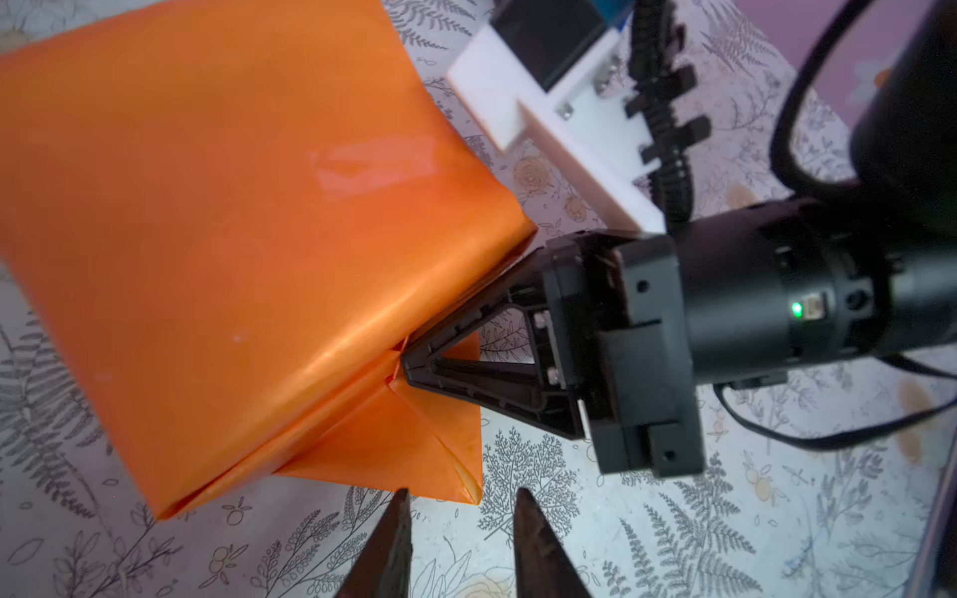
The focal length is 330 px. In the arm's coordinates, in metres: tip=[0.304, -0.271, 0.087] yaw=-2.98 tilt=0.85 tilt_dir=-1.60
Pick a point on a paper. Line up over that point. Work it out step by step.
Paper: pixel (233, 233)
Where the gripper would land: (430, 486)
Gap right in the image ≈ -0.069 m
Gap up in the image ≈ 0.071 m
Image right, in the arm's axes = (cos(yaw), sin(yaw)) = (cos(-2.98), sin(-2.98)) = (-0.987, -0.161)
Image up, in the arm's axes = (-sin(yaw), cos(yaw)) = (0.161, -0.987)
Move = gap right × image right + gap up × image up = -0.069 × (-0.987, -0.161) + 0.071 × (0.161, -0.987) = (0.080, -0.059) m
Target = tip + move = (0.304, -0.271) + (0.080, -0.059) = (0.384, -0.330) m
Length of the move = √(0.080² + (-0.059)²) = 0.099 m
Already lined up (within 0.02 m)? 0.099 ≥ 0.02, so no
